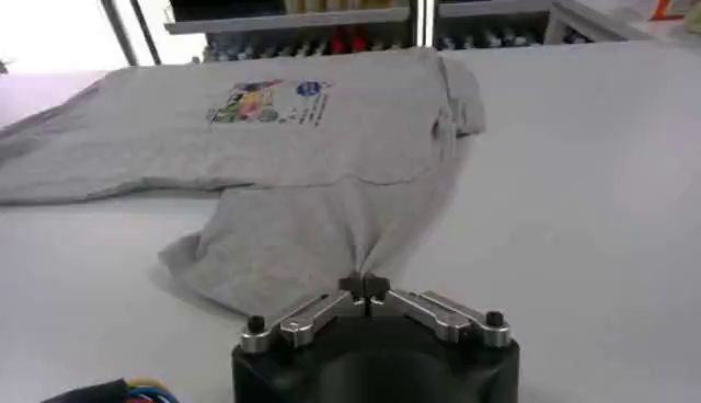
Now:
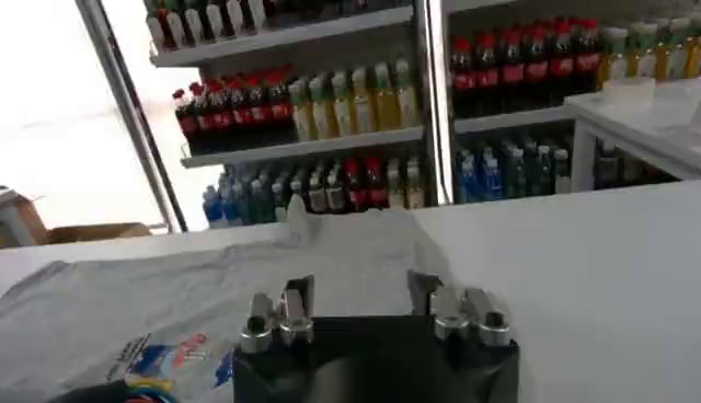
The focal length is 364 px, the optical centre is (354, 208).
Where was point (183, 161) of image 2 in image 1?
[166, 26]
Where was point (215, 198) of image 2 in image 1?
hidden
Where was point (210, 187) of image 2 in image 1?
[196, 58]
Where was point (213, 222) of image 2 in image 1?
hidden
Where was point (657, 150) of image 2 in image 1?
[604, 29]
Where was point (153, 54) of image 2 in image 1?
out of view
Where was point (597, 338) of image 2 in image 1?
[500, 118]
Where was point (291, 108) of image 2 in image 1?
out of view
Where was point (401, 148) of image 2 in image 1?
[386, 32]
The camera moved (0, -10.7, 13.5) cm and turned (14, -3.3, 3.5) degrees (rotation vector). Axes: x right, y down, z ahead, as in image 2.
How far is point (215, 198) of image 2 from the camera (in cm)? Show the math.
Match in image 1: hidden, so can't triangulate
Depth ≈ 140.5 cm
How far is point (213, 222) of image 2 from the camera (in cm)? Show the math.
Match in image 1: hidden, so can't triangulate
Depth ≈ 141.6 cm
